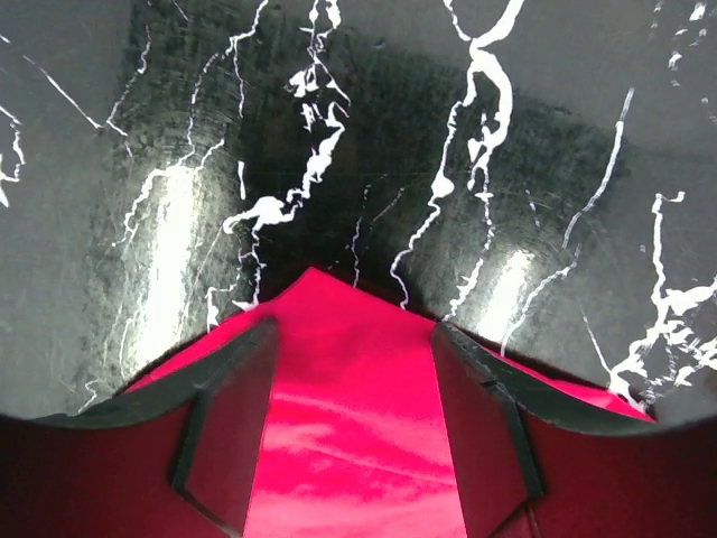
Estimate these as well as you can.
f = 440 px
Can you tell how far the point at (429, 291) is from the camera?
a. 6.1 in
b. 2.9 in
a.
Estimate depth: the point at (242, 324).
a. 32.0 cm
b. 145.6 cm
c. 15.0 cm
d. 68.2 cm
c.
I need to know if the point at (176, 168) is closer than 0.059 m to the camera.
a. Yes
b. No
b.
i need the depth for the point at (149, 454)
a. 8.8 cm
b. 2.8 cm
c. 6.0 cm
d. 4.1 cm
c.
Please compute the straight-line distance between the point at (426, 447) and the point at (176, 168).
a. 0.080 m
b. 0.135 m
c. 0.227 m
b.
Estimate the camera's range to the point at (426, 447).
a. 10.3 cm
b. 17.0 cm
b.
